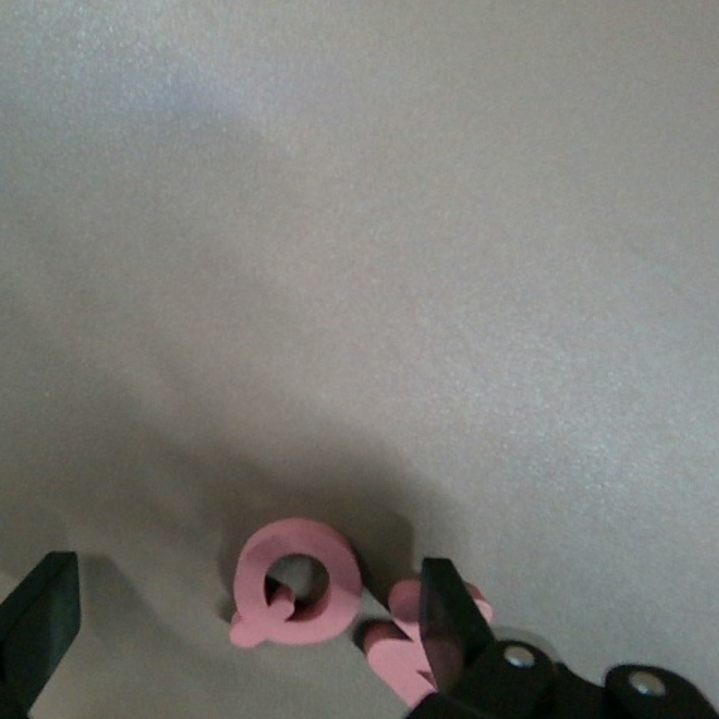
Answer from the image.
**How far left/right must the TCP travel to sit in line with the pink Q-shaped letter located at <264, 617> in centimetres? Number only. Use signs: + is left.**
-0.4

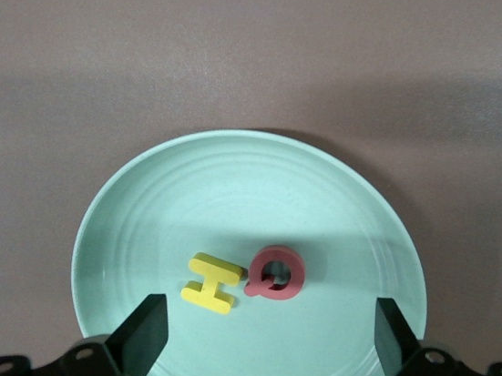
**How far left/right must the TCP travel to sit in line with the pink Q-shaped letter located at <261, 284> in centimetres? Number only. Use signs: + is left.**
0.9

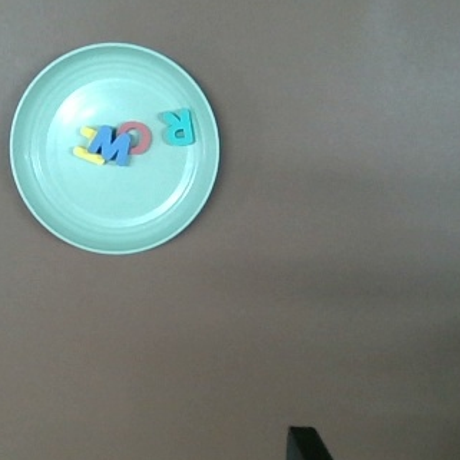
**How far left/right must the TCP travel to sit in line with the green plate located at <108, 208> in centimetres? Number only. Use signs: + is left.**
4.2

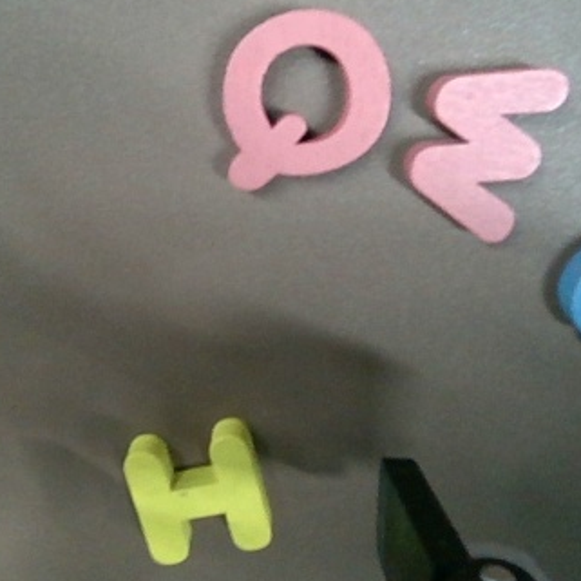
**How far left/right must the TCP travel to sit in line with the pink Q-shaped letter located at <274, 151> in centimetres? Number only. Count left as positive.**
-2.2

